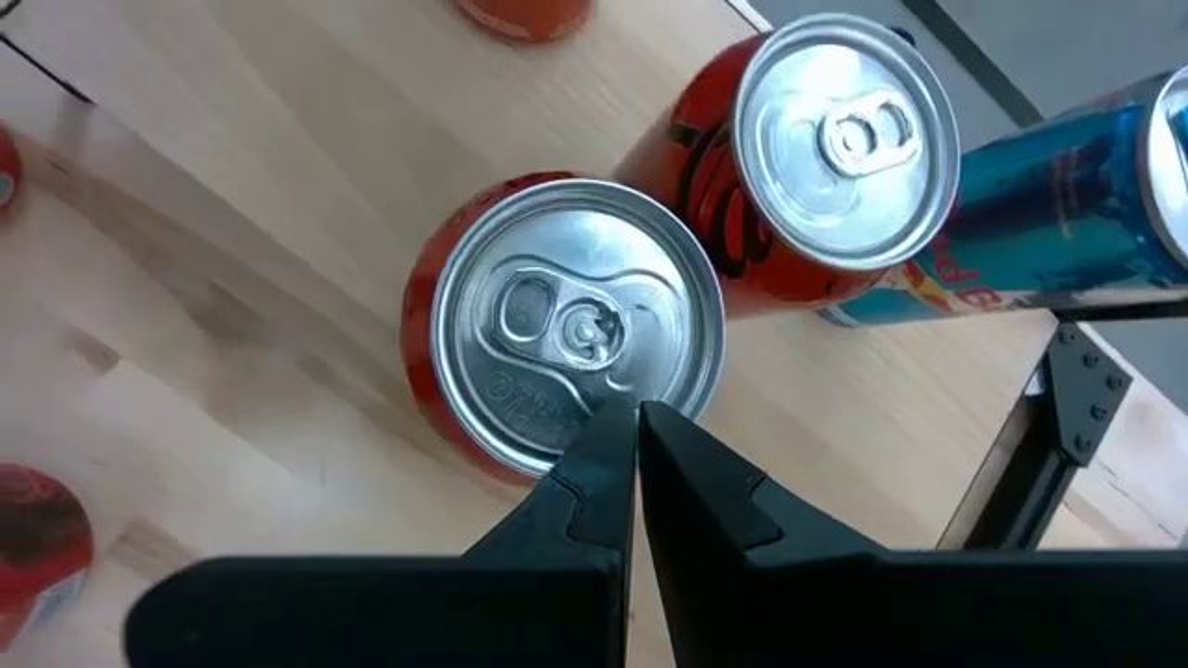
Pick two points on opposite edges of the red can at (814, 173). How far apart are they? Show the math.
Actual span ≈ 5.9 cm
Endpoints: (717, 56), (891, 266)
Span in the image = sqrt((891 - 717)^2 + (266 - 56)^2) = 273 px
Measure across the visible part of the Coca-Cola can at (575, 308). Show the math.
Actual span ≈ 6.0 cm
Endpoints: (408, 374), (706, 258)
Span in the image = sqrt((706 - 408)^2 + (374 - 258)^2) = 320 px
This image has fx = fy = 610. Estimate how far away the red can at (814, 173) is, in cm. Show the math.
Distance from the camera = focal length * actual span / span in the image = 610 * 5.9 / 273 = 13.2 cm
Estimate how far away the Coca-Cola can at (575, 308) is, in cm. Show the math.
Distance from the camera = focal length * actual span / span in the image = 610 * 6.0 / 320 = 11.4 cm
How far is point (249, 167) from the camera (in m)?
0.210
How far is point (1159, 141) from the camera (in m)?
0.131
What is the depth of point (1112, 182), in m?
0.136
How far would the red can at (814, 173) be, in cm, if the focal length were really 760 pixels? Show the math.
Distance from the camera = focal length * actual span / span in the image = 760 * 5.9 / 273 = 16.4 cm
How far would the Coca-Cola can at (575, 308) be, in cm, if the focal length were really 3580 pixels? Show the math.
Distance from the camera = focal length * actual span / span in the image = 3580 * 6.0 / 320 = 67.1 cm
